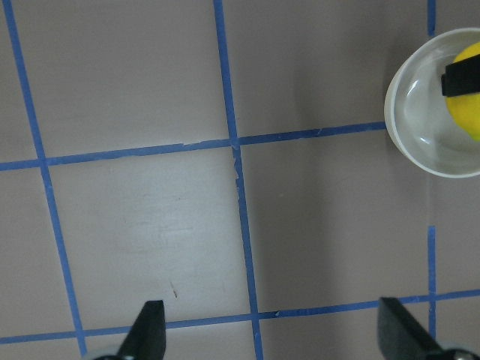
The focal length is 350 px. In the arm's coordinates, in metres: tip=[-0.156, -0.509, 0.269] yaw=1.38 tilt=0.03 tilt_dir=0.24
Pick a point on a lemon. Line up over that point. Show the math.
Lemon: pixel (463, 108)
Going straight down, the gripper lands at: (250, 195)
Offset right in the image ~ 0.212 m
Offset up in the image ~ 0.098 m
Image right, in the arm's axes = (cos(yaw), sin(yaw)) = (cos(1.38), sin(1.38)) = (0.190, 0.982)
Image up, in the arm's axes = (-sin(yaw), cos(yaw)) = (-0.982, 0.190)
Move = offset right * image right + offset up * image up = 0.212 * (0.190, 0.982) + 0.098 * (-0.982, 0.190) = (-0.056, 0.227) m
Goal = tip + move = (-0.156, -0.509) + (-0.056, 0.227) = (-0.212, -0.282) m
Length of the move = sqrt((-0.056)**2 + 0.227**2) = 0.234 m
Lined up already (within 0.02 m)? 0.234 >= 0.02, so no
